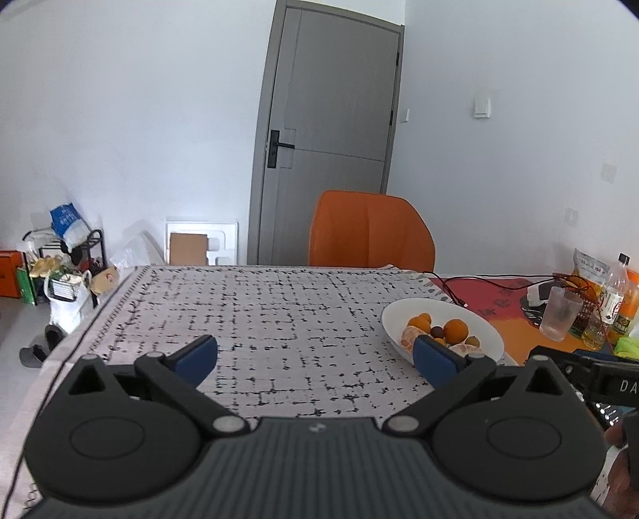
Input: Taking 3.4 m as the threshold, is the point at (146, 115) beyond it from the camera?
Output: No.
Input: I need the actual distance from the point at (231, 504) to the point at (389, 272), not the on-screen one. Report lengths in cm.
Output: 70.2
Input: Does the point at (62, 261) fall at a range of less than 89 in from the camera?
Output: Yes.
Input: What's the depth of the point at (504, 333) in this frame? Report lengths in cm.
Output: 49.1
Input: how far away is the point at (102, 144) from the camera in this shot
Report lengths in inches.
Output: 53.6
